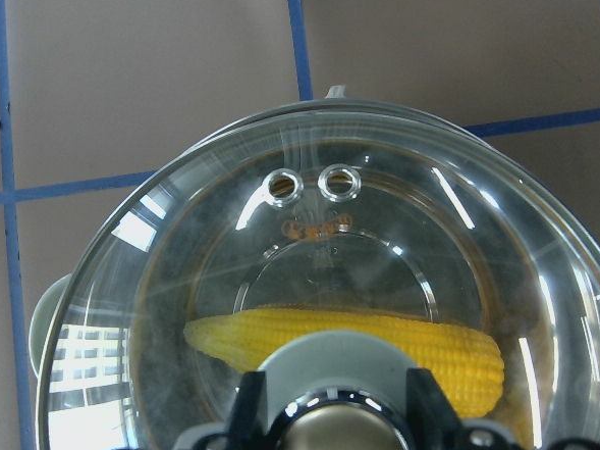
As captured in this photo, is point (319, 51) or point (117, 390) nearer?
point (117, 390)

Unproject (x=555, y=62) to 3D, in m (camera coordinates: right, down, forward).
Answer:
(0.194, -0.123, 0.353)

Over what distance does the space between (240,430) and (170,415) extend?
155mm

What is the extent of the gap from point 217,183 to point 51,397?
123mm

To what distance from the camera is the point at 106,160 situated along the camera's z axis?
0.372 m

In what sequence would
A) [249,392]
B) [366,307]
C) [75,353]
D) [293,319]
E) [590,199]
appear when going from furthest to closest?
[590,199], [366,307], [293,319], [75,353], [249,392]

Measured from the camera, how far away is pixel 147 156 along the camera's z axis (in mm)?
370

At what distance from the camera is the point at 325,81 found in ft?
1.196

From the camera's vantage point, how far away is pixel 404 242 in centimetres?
27.9

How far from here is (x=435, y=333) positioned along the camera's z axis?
0.258 m

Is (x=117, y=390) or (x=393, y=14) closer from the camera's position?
(x=117, y=390)

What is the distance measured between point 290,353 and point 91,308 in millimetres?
109

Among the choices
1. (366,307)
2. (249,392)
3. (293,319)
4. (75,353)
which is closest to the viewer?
(249,392)

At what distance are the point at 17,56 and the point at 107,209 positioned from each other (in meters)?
0.151

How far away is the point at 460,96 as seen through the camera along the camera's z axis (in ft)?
1.167

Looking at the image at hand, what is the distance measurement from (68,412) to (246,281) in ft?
0.382

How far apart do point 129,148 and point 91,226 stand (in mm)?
68

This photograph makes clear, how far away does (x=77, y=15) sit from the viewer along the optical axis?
0.384 metres

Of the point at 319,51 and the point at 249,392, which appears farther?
the point at 319,51

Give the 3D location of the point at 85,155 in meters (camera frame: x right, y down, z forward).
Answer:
(-0.171, -0.055, 0.374)

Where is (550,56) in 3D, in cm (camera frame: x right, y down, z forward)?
(19.0, -12.8, 35.3)

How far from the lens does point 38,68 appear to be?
0.383 metres

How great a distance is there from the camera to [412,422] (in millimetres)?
147
